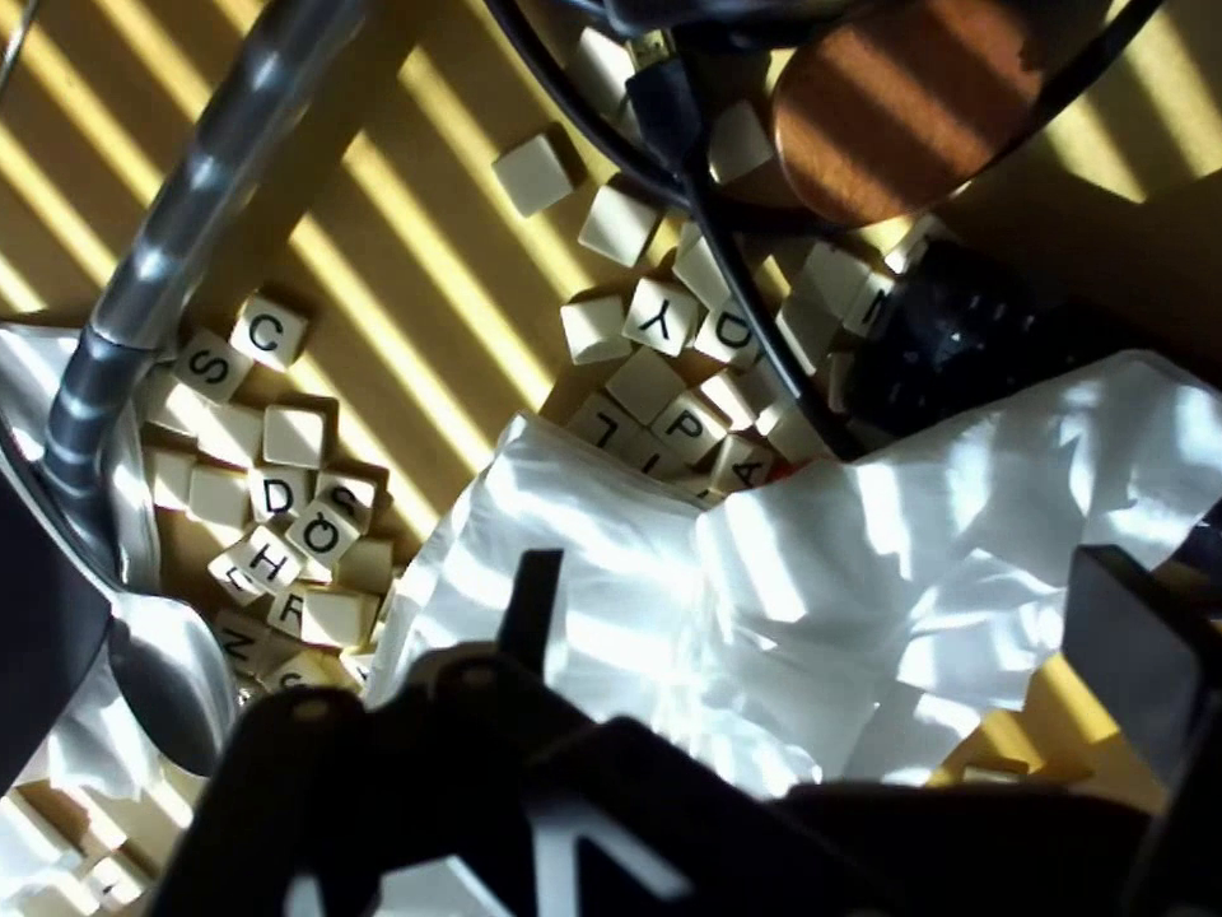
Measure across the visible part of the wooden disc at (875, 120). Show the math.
Real span ~ 6.5 cm
Edges: (780, 158), (1025, 61)
Span in pixels = sqrt((1025 - 780)**2 + (158 - 61)**2) = 264 px
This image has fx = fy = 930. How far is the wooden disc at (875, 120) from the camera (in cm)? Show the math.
Depth = focal length * real span / span in pixels = 930 * 6.5 / 264 = 22.9 cm
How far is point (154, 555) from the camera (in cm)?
30.6
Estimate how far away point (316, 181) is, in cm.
28.0
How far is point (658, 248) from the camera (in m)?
0.279
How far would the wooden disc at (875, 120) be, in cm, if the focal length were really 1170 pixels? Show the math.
Depth = focal length * real span / span in pixels = 1170 * 6.5 / 264 = 28.8 cm
